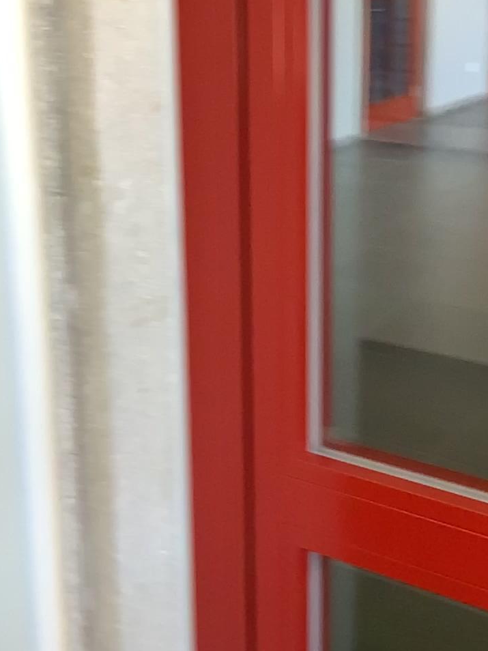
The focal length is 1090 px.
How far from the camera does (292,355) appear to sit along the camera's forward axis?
1.02 m

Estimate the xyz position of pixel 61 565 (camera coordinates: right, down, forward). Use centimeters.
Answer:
(-18, 24, 113)

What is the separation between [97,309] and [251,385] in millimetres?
162

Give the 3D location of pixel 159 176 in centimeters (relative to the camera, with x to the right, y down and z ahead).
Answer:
(-8, -14, 100)

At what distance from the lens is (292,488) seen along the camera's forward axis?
1.05 m

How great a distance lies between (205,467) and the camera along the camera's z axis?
1.11 metres

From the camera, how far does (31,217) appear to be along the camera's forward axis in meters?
1.02

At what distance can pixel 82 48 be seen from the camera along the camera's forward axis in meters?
0.96

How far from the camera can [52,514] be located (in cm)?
111

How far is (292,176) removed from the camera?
0.95 m

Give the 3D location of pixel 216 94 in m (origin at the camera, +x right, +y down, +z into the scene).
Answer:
(-0.03, -0.21, 0.97)

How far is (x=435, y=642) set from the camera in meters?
2.56

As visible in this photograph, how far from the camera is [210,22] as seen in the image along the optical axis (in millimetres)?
944
